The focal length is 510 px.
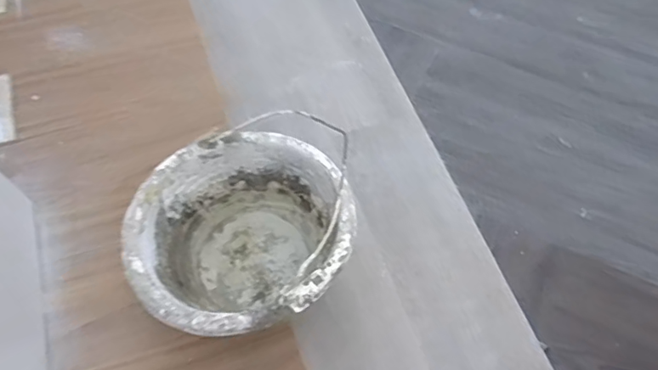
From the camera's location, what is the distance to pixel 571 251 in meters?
0.754

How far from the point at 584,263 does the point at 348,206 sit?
390mm

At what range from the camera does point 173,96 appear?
35.42 inches

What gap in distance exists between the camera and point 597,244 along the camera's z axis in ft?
2.493

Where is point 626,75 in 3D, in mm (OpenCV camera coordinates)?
(539, -198, 921)

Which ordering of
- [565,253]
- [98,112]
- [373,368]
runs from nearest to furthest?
[373,368] → [565,253] → [98,112]

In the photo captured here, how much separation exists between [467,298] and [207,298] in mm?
358

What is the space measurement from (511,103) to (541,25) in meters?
0.220

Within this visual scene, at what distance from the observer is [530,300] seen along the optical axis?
0.716 meters

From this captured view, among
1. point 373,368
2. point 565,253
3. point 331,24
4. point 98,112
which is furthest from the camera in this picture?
point 331,24

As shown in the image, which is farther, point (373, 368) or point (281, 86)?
point (281, 86)

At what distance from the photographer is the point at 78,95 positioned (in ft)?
2.919

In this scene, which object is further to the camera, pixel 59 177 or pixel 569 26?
pixel 569 26

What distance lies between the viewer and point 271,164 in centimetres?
67.3

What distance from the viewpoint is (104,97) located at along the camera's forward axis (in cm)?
89.2

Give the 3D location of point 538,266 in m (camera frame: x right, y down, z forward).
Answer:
(0.305, 0.119, 0.741)

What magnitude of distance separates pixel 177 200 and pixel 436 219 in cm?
38.1

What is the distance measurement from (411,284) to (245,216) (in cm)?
25.7

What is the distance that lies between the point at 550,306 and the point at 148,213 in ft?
1.813

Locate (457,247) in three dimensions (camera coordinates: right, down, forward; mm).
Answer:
(191, 92, 752)

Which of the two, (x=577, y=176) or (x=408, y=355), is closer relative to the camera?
(x=408, y=355)

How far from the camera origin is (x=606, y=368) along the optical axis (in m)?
0.674

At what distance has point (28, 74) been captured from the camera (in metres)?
0.906
